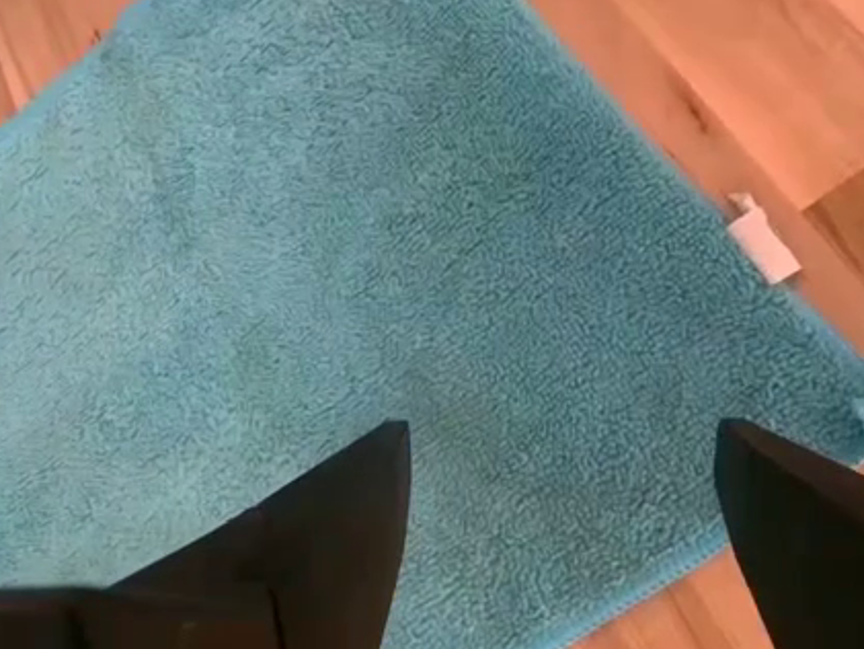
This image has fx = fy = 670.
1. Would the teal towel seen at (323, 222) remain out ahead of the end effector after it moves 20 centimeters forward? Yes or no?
No.
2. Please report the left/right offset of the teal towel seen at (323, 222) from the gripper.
Just about 7 centimeters left.
